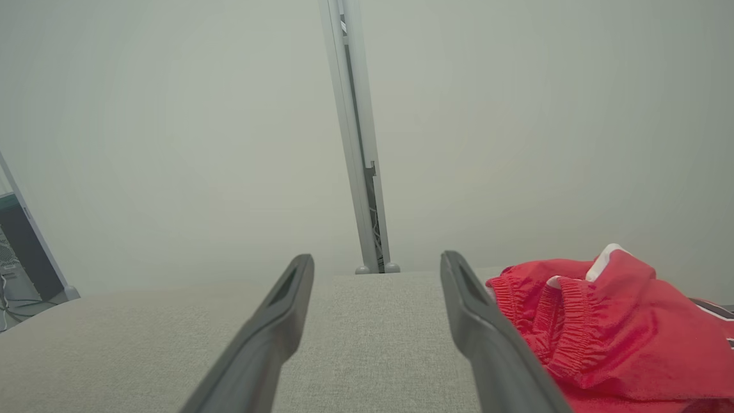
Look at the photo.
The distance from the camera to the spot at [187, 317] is 45.5 centimetres.
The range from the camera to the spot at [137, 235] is 73.3 centimetres.
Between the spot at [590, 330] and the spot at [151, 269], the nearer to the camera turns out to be the spot at [590, 330].
